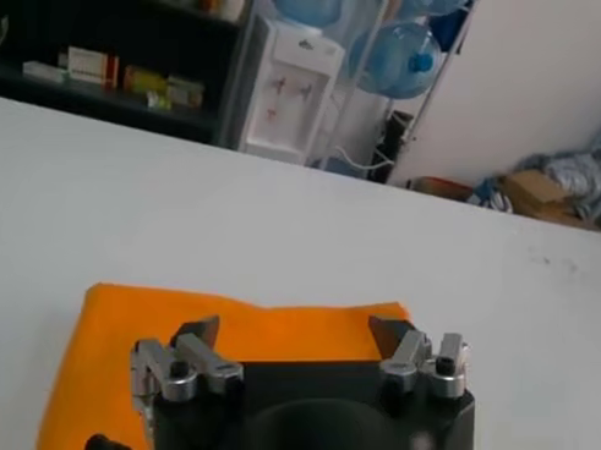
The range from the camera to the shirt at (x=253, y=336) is 12.2 in.
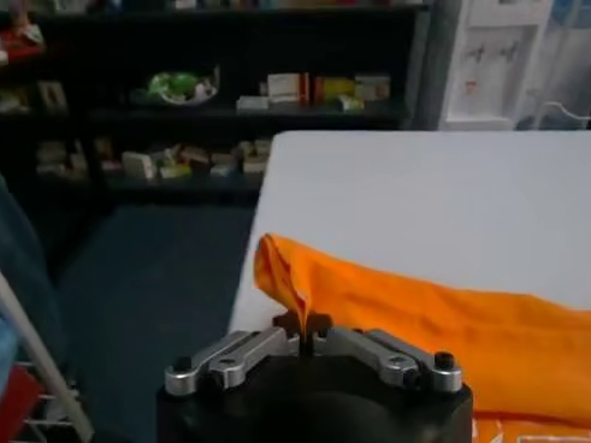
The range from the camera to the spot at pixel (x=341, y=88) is 66.9 in.
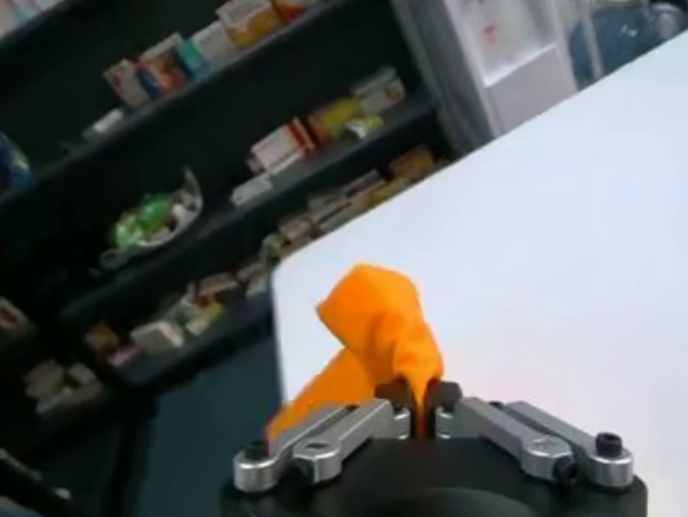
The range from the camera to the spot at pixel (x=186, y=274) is 80.0 in.
